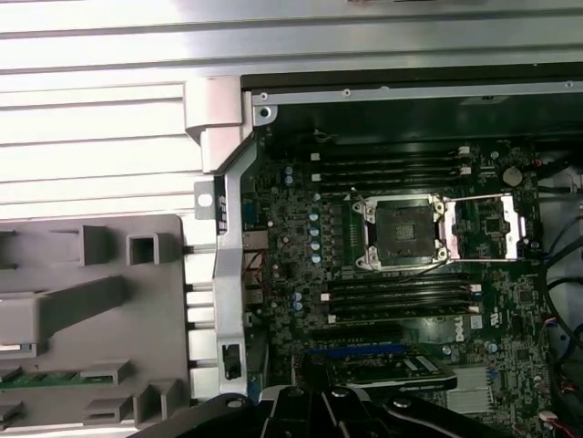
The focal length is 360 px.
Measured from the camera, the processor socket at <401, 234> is 35.9cm away.
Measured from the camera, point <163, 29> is 38.0cm away.
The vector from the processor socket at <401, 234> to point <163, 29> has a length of 32.8cm.
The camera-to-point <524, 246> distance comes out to 36.5cm.
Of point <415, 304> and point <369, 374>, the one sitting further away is point <415, 304>.
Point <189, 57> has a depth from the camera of 38.0cm.
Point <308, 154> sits 35.6cm from the camera.
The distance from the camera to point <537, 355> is 36.1cm.
